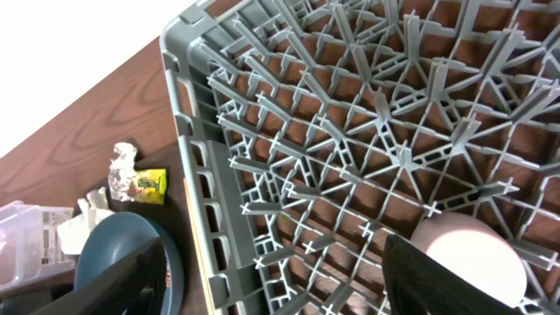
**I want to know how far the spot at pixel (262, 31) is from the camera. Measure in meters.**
0.408

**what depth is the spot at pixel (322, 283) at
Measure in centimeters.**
32.2

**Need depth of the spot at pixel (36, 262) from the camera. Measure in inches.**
17.7

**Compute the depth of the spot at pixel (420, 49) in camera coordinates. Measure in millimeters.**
316

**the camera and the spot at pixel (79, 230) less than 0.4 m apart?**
No.

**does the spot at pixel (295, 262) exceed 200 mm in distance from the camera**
Yes.

